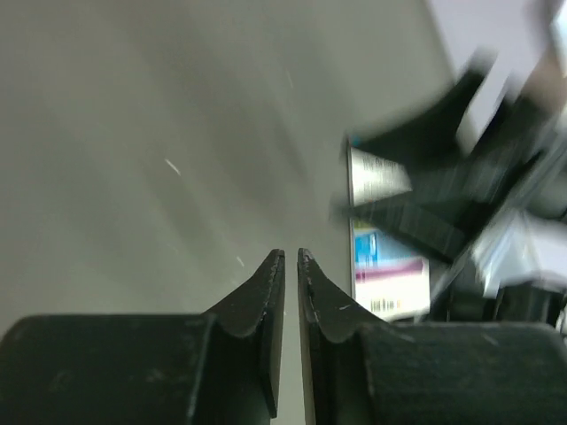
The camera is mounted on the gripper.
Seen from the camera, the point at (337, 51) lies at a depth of 41.4 cm.
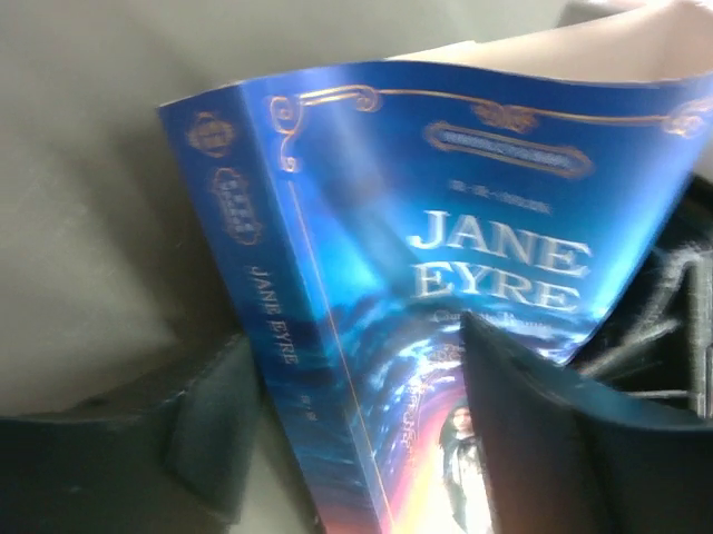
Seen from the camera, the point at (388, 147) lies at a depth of 10.7 cm.
